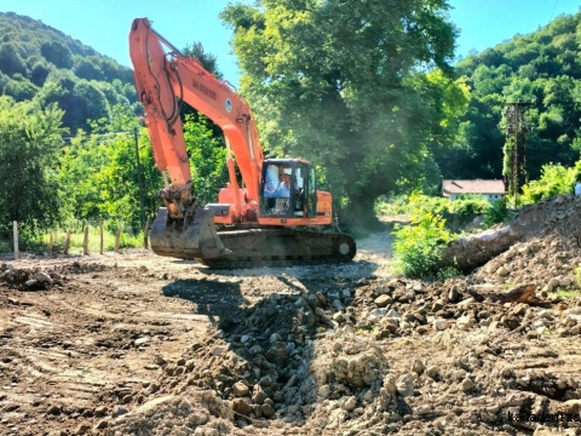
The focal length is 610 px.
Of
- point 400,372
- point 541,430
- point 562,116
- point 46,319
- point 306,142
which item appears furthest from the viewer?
point 562,116

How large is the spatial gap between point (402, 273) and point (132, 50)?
6143 mm

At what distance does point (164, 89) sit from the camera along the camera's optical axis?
421 inches

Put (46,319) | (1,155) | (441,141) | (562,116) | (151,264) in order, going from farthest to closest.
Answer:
(562,116) → (441,141) → (1,155) → (151,264) → (46,319)

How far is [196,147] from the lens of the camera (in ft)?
79.7

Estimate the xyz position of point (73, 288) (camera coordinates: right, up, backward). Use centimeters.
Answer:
(-353, -115, -981)

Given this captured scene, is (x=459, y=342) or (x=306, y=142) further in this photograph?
(x=306, y=142)

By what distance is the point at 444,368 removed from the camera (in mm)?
4599

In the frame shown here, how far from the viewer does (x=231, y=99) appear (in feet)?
41.9

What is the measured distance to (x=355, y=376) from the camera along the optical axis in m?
4.57

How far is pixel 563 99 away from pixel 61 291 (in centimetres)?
7328

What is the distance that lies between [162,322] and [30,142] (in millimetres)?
12663

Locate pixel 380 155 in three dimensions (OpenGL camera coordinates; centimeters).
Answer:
(336, 233, -2304)

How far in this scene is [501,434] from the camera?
373cm

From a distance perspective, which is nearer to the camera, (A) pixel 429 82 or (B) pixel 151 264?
(B) pixel 151 264

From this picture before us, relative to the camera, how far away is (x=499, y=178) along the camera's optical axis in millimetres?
71694

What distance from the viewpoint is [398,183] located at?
2585cm

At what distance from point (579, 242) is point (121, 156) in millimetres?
17756

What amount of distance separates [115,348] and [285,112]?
16748 millimetres

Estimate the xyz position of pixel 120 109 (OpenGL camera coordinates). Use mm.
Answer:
(-9396, 5987, -33418)

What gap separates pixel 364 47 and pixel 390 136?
3363 millimetres

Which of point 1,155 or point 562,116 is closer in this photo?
point 1,155

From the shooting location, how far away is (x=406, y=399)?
13.9ft
